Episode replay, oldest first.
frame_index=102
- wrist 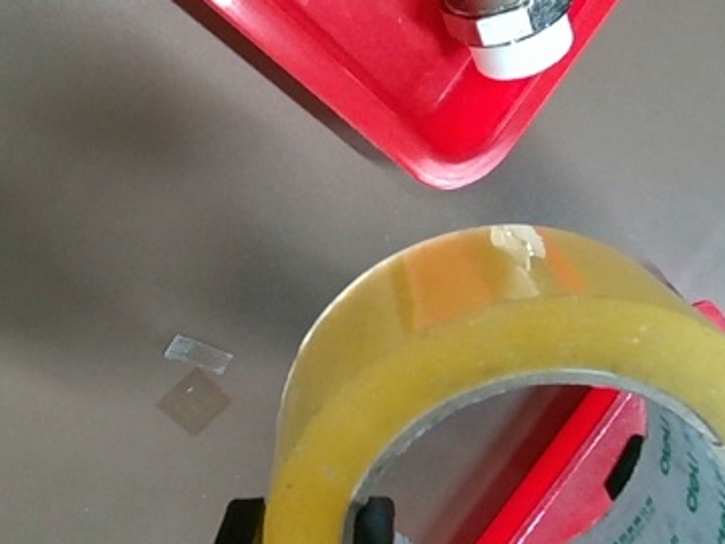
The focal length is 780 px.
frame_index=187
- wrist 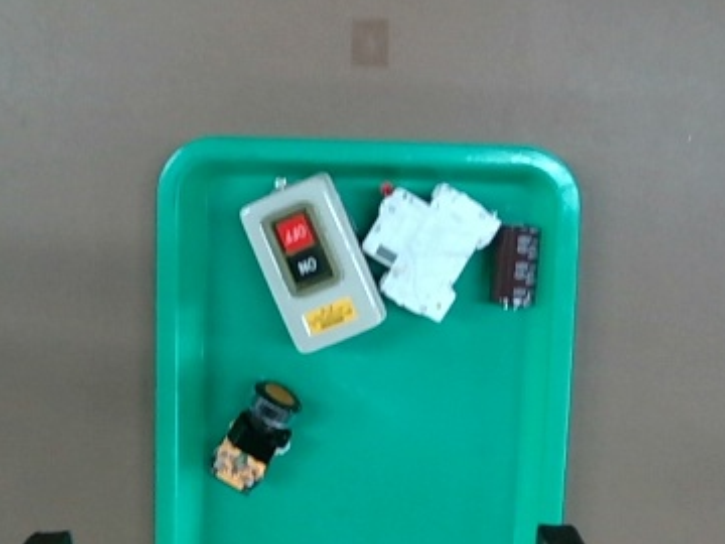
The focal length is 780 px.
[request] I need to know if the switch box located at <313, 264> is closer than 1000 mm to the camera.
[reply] Yes.
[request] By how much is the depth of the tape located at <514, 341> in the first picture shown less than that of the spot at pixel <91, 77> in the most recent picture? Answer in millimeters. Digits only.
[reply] 372
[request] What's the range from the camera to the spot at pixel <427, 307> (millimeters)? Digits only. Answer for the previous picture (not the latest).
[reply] 139
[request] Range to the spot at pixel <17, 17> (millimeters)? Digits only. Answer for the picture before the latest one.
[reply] 236
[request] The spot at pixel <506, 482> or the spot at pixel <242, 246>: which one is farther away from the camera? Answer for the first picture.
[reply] spot at pixel <506, 482>
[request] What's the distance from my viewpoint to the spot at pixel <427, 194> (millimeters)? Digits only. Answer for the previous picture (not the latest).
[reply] 368
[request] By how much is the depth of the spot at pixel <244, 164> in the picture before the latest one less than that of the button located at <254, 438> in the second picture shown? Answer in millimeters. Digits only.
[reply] 198
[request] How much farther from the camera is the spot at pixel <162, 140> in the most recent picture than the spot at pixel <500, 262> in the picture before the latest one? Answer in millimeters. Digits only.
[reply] 360
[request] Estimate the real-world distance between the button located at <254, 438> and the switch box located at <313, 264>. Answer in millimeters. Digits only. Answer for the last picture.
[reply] 124
